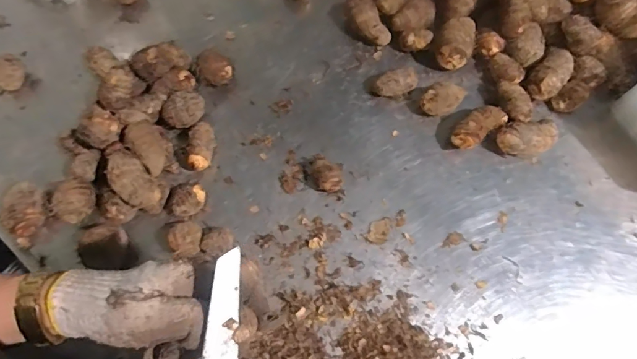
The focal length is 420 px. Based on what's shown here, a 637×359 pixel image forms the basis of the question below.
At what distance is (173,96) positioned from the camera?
22.61 inches

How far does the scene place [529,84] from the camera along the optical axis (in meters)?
0.594

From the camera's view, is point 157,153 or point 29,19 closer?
point 157,153

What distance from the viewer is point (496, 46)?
1.994 feet

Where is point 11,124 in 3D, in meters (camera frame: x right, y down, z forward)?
(-0.447, -0.080, 0.609)

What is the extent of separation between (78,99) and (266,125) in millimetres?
289

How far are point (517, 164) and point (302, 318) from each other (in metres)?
0.360

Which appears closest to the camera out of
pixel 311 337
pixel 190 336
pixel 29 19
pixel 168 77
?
pixel 190 336

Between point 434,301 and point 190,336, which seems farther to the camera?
point 434,301

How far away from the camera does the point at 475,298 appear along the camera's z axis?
52.1 centimetres

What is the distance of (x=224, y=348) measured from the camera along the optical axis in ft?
0.947

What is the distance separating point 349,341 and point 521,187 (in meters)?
0.308

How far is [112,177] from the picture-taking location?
20.03 inches

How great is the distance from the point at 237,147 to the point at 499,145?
1.191ft

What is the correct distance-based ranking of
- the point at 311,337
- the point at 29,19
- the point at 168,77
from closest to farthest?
the point at 311,337 < the point at 168,77 < the point at 29,19

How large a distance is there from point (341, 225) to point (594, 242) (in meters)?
0.329

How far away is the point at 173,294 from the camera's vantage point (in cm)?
30.2

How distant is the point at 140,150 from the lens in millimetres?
523

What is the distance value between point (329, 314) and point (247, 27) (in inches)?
17.94

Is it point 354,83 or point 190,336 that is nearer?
point 190,336

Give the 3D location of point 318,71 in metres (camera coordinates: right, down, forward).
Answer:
(0.000, -0.165, 0.638)

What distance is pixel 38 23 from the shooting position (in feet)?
2.284

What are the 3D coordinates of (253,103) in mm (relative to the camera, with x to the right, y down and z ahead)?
(-96, -114, 624)
